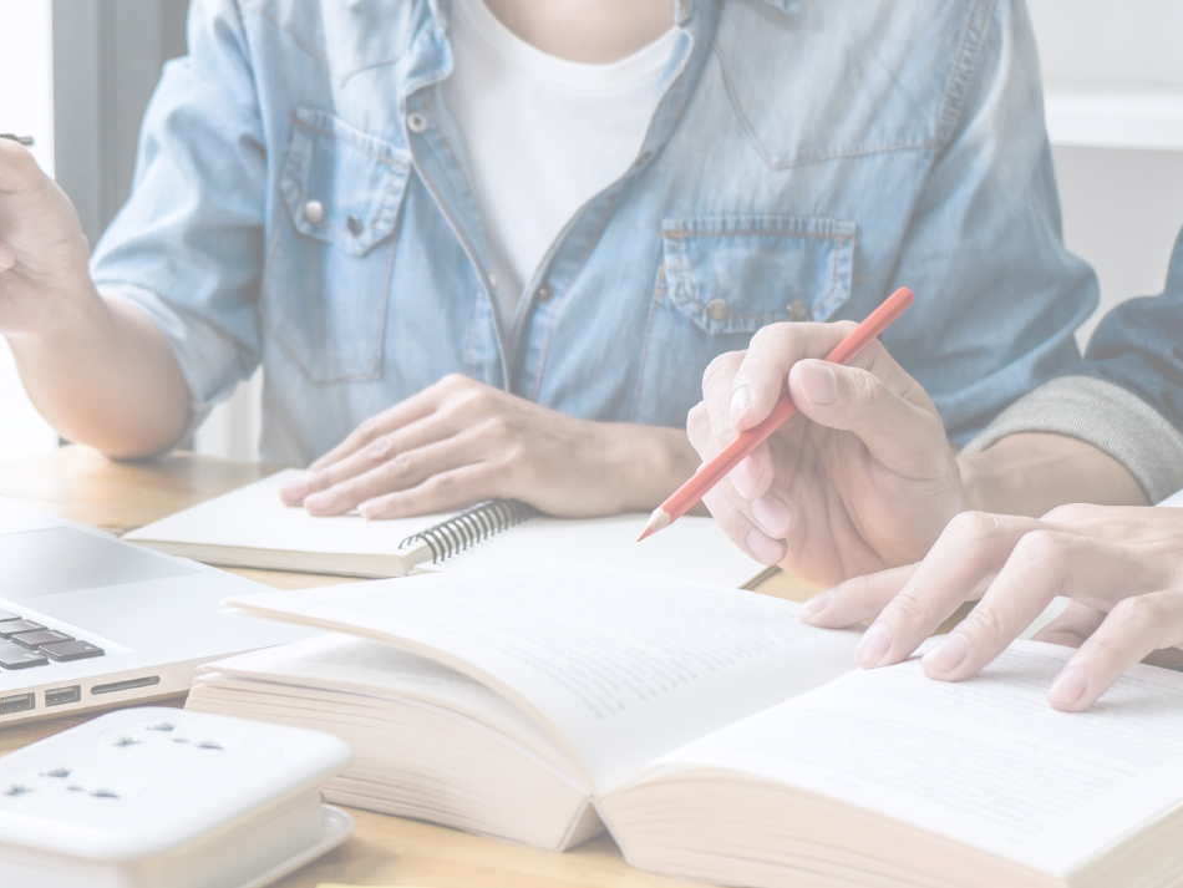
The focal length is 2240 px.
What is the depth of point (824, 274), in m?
1.251
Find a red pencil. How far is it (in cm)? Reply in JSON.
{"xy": [770, 420], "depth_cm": 87.2}
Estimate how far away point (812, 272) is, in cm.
125.4
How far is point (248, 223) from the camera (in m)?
1.300
